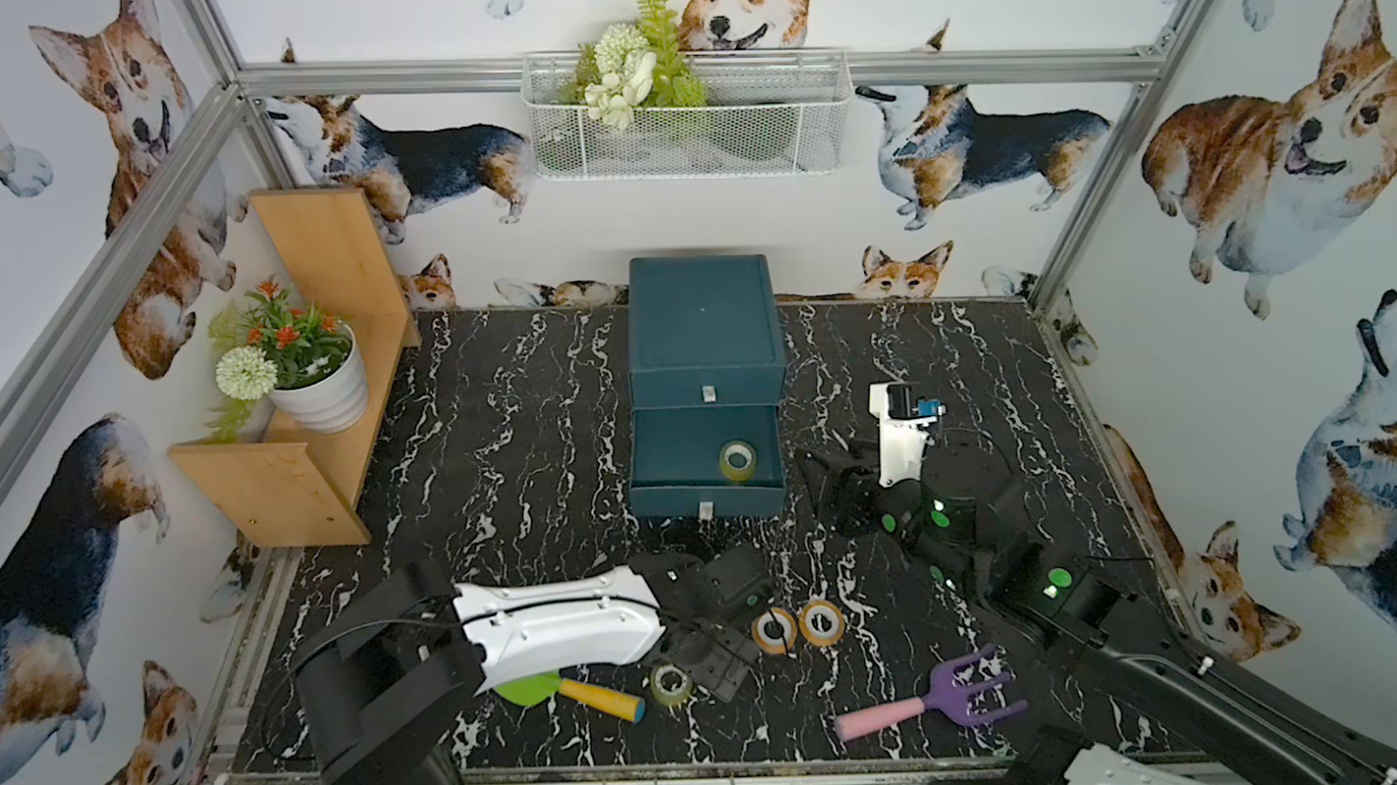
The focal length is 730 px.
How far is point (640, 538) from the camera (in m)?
0.97
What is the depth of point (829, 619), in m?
0.90
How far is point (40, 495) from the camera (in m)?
0.65
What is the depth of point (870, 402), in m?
0.67
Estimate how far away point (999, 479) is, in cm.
54.3
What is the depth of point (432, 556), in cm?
95.6
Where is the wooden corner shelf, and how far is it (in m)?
(298, 485), 0.839 m
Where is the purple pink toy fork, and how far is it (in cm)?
(952, 697), 83.9 cm
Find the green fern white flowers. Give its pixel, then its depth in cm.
(627, 68), 80.4 cm
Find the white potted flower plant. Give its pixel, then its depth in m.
(270, 351), 0.889 m
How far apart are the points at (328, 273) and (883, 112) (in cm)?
82.8
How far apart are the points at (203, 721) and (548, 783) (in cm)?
43.1
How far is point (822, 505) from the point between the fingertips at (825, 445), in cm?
9.2
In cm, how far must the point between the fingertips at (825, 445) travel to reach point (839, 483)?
9.6
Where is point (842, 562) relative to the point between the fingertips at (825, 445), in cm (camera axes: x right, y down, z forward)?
6.5, 17.1, 19.8
